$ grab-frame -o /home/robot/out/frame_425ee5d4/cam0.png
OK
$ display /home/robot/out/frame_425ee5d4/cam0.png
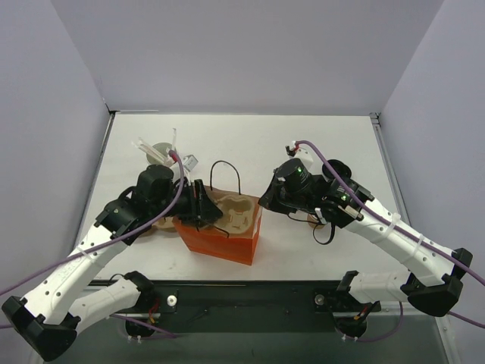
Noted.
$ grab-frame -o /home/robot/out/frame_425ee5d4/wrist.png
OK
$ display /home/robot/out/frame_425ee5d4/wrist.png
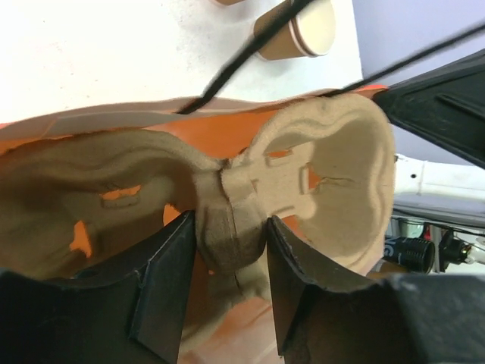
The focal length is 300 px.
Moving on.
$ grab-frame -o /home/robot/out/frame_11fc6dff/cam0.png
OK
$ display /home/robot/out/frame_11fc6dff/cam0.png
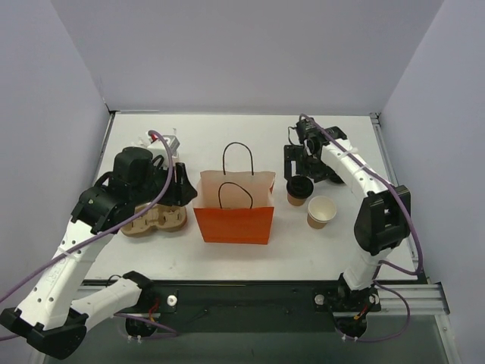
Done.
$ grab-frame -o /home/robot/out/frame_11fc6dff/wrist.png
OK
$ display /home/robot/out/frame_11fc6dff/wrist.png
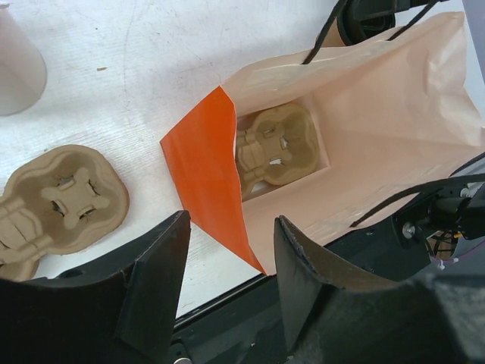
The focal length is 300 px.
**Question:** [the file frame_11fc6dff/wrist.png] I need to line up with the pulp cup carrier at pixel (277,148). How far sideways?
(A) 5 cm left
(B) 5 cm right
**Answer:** (B) 5 cm right

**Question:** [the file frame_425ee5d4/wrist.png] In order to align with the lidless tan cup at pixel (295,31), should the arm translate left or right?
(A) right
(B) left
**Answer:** (A) right

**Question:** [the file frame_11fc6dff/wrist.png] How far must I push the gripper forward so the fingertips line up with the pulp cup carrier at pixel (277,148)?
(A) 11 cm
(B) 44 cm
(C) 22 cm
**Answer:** (C) 22 cm

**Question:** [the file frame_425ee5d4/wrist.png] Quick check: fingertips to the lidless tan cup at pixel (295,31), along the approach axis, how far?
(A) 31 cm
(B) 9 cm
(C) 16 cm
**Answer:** (A) 31 cm

